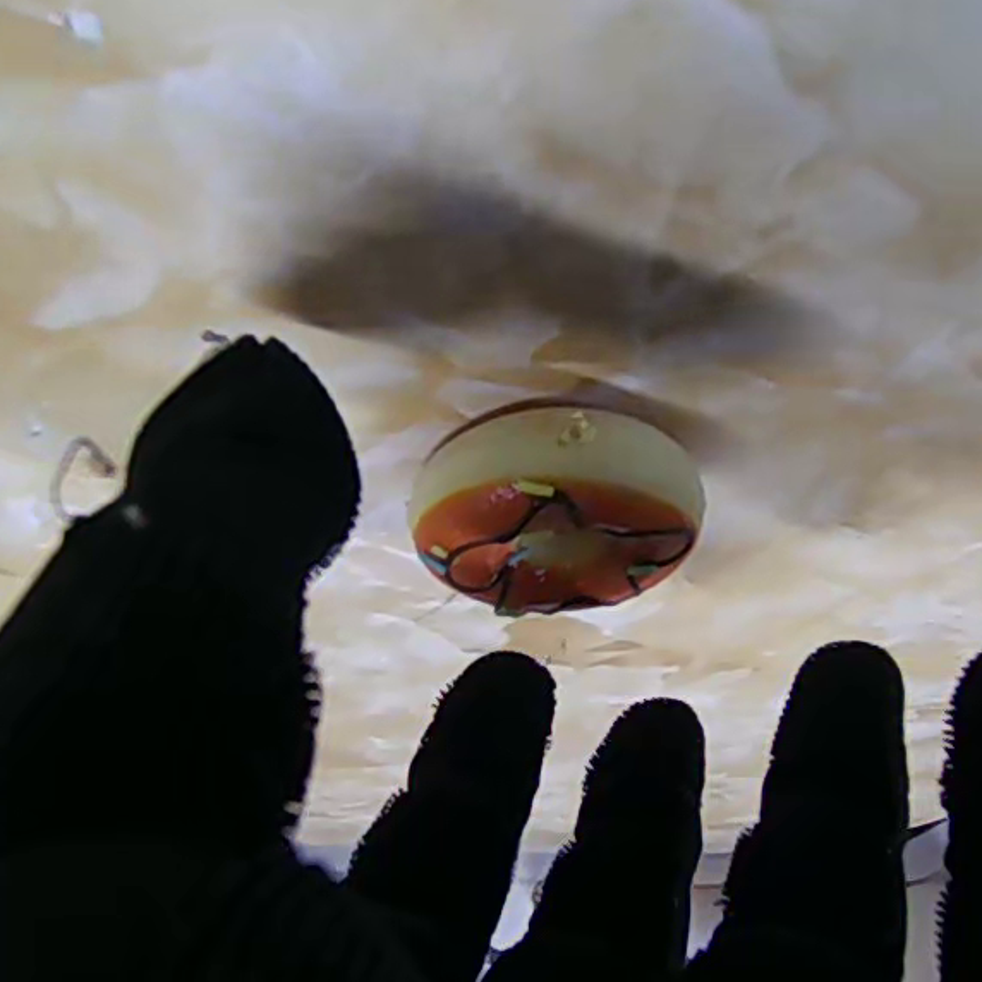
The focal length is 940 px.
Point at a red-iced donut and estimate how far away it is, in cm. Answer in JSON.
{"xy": [557, 503], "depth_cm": 14.5}
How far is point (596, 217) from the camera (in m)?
0.117
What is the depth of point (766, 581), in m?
0.214
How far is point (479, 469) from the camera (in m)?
0.143
